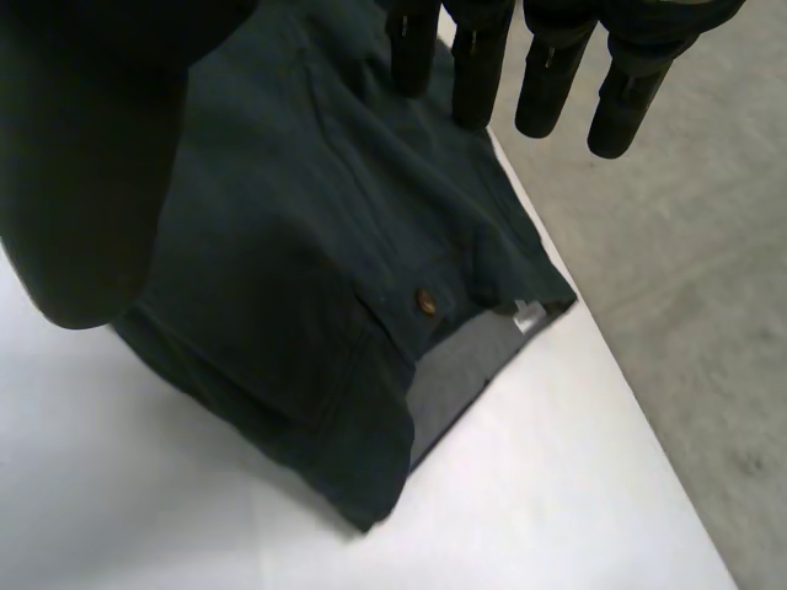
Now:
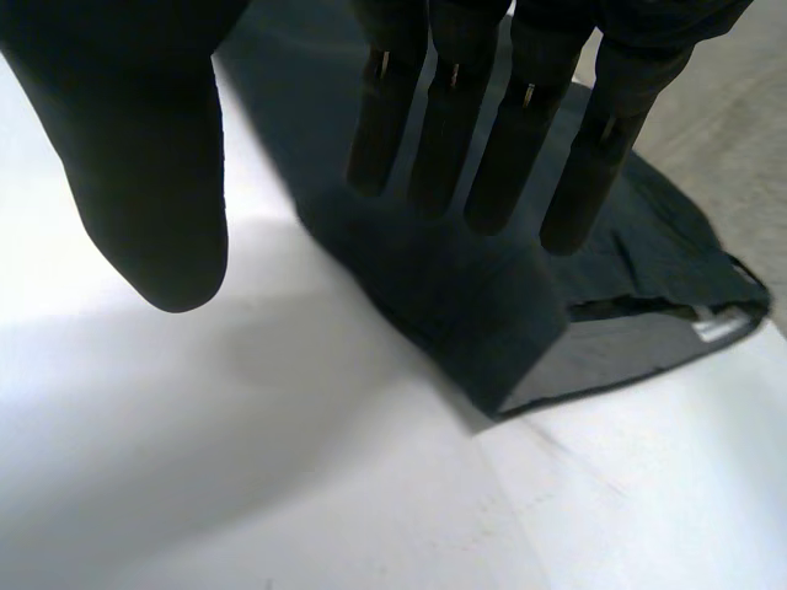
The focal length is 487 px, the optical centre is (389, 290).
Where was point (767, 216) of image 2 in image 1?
[704, 406]
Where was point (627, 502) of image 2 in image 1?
out of view
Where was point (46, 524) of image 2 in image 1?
out of view
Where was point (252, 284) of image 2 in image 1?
[25, 423]
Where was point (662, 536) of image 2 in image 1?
out of view
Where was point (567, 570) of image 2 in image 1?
out of view
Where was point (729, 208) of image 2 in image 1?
[669, 387]
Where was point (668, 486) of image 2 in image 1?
out of view
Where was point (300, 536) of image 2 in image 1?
out of view
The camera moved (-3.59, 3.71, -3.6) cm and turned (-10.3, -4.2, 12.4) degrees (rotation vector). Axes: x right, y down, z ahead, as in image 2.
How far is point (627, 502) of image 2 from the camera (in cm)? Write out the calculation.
In image 1: out of view, so can't triangulate
Estimated depth ≈ 23.4 cm
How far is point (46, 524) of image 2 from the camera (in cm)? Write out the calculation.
In image 1: out of view, so can't triangulate
Estimated depth ≈ 13.1 cm
